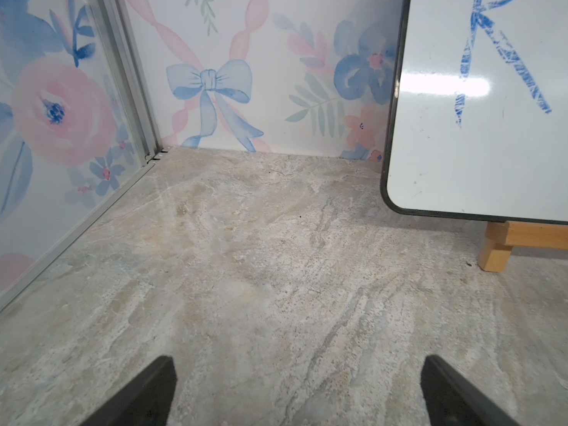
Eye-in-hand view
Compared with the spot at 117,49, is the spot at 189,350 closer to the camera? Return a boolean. True
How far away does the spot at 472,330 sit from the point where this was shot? 20.1 cm
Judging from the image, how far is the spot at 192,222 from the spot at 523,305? 34.4 cm
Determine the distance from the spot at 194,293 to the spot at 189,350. 4.9 cm
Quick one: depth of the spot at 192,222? 31.3 cm
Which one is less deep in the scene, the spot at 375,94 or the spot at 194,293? The spot at 194,293
